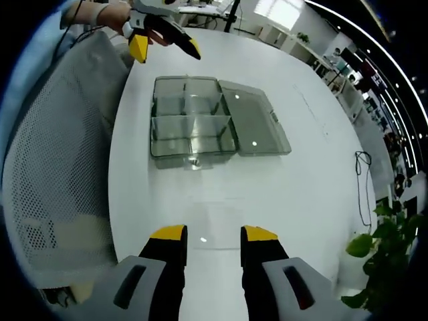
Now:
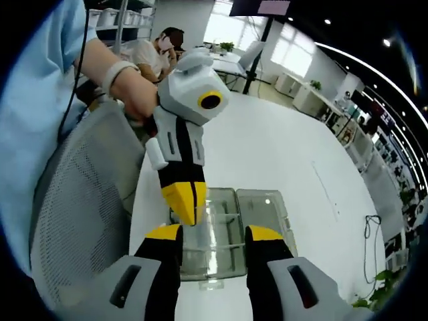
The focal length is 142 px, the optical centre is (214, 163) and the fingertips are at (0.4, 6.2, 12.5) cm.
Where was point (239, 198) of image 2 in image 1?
[222, 87]
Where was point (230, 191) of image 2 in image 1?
[212, 81]
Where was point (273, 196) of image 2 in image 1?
[257, 94]
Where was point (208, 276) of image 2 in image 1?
[193, 160]
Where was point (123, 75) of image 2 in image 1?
[107, 8]
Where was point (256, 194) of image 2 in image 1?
[240, 88]
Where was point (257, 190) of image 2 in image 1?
[241, 85]
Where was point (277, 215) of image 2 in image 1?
[263, 111]
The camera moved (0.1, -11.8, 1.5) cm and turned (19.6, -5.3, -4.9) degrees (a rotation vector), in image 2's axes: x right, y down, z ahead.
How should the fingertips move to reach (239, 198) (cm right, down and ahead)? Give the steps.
In image 1: (222, 87)
Lens distortion: too large to triangulate
Depth by eye ~ 26.9 cm
Right of the camera ~ 4.8 cm
Down from the camera ~ 6.8 cm
Offset = (right, down, depth) - fingertips = (4.8, 6.8, 26.9) - (0.4, 6.2, 12.5) = (4.4, 0.6, 14.4) cm
Between the fingers? no
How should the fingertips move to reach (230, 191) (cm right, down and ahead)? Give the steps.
In image 1: (212, 81)
Lens distortion: too large to triangulate
Depth by eye ~ 26.1 cm
Right of the camera = (x - centre x) * depth / focal length = (230 - 214) * 26.1 / 142 = 2.9 cm
Down from the camera = (y - centre y) * depth / focal length = (191 - 163) * 26.1 / 142 = 5.1 cm
Offset = (right, down, depth) - fingertips = (2.9, 5.1, 26.1) - (0.4, 6.2, 12.5) = (2.5, -1.1, 13.6) cm
Between the fingers? no
